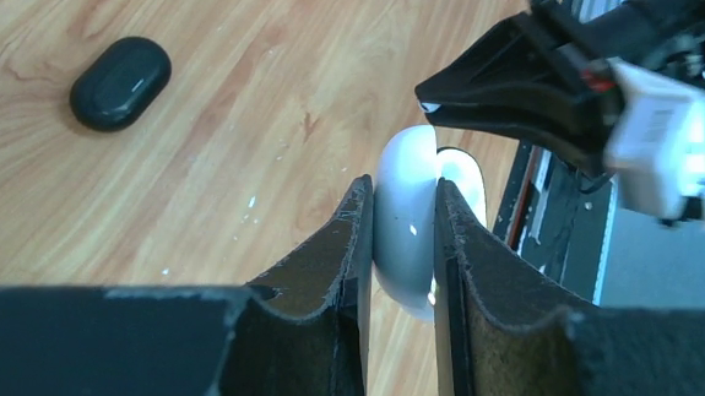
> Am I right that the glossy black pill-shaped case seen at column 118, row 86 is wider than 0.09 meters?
No.
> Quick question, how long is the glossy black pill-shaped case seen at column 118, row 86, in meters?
0.065 meters.
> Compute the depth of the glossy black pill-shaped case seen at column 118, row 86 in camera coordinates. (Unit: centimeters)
31.3 centimeters.
